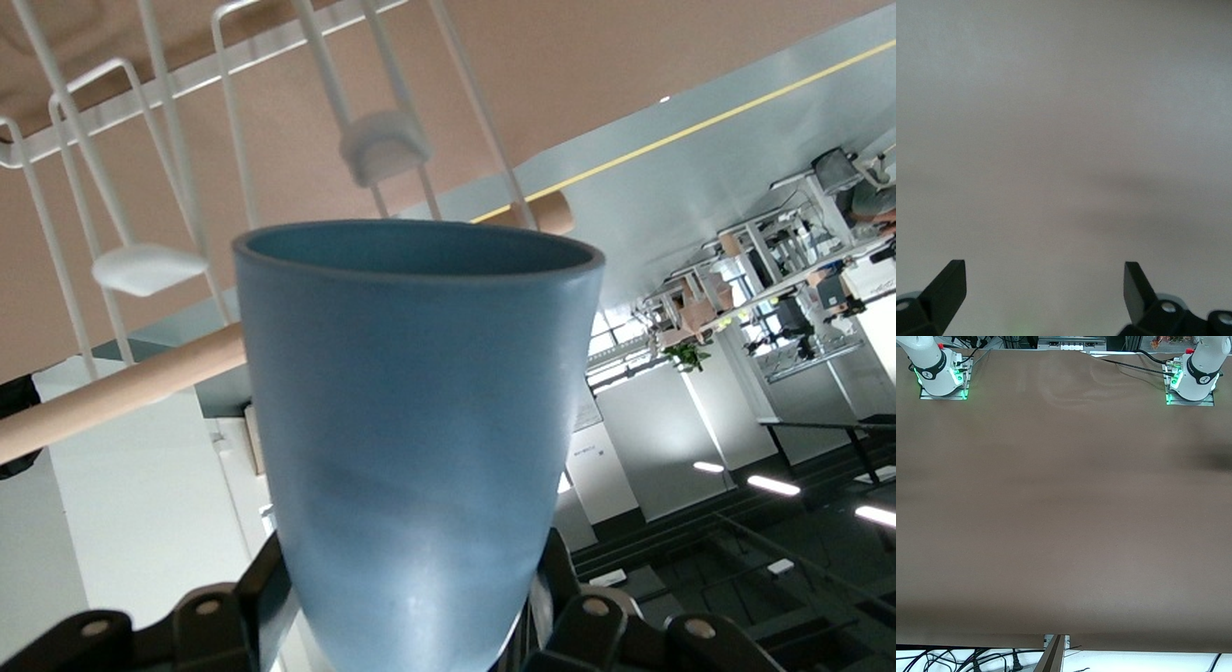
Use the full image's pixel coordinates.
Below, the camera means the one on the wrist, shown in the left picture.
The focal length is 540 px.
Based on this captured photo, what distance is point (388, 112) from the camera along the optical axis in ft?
0.43

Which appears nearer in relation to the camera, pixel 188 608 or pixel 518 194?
pixel 188 608

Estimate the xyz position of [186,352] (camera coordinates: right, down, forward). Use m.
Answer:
(-0.088, 0.003, 0.179)

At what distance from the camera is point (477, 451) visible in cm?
10.2

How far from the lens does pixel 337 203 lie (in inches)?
17.97

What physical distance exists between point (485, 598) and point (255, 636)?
0.169ft

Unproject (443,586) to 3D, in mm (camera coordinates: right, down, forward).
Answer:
(-2, 52, 114)

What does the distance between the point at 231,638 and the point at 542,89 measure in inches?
16.47

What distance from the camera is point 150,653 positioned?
0.10m

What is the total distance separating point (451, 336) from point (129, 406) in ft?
0.48

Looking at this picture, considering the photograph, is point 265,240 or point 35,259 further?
point 35,259

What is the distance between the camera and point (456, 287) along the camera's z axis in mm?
85

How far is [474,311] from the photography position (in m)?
0.09

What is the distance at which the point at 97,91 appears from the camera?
0.27 metres

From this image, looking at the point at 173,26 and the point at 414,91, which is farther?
the point at 414,91

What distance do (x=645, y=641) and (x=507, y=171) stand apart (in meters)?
0.14

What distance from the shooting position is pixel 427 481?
10.3 cm
